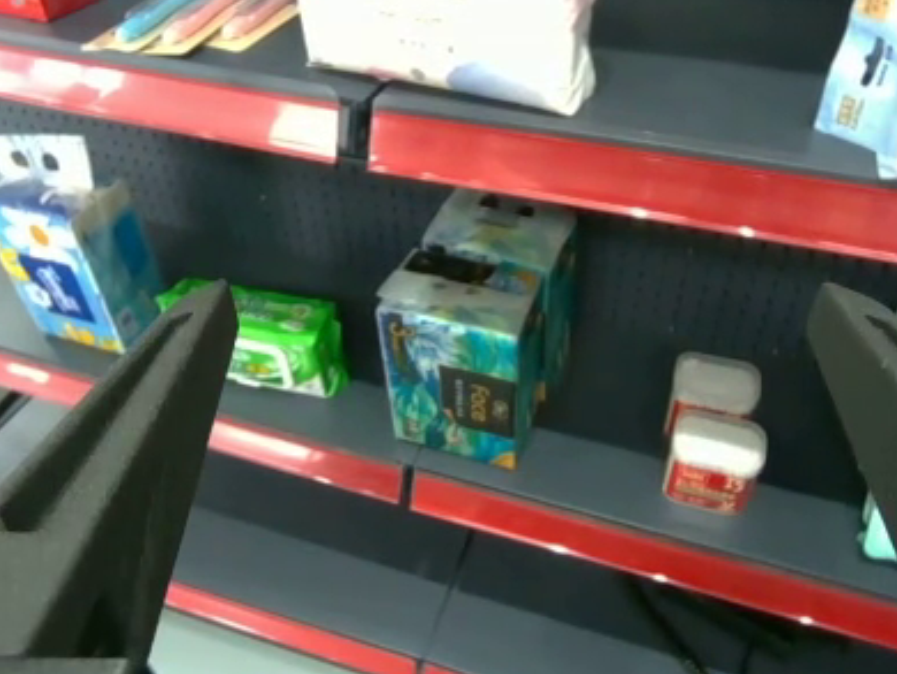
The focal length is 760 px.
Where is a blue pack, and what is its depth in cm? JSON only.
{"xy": [58, 256], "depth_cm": 75.6}
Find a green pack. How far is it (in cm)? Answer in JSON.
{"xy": [277, 339], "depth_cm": 75.2}
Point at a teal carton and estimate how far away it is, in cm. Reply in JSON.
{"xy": [477, 327], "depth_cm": 63.4}
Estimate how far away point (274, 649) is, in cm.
101.1
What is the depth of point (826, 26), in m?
0.588
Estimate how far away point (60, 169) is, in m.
0.758
